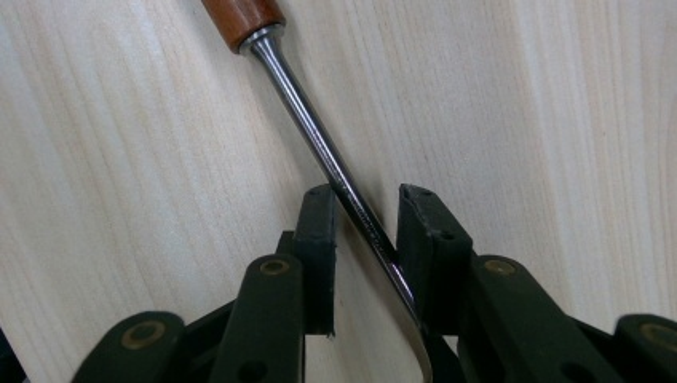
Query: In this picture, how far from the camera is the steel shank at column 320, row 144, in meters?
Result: 0.092
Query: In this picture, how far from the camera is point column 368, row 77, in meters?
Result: 0.112
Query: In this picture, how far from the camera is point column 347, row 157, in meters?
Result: 0.116
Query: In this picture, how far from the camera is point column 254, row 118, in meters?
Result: 0.110
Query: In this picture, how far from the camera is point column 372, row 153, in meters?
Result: 0.116
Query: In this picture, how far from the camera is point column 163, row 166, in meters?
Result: 0.110
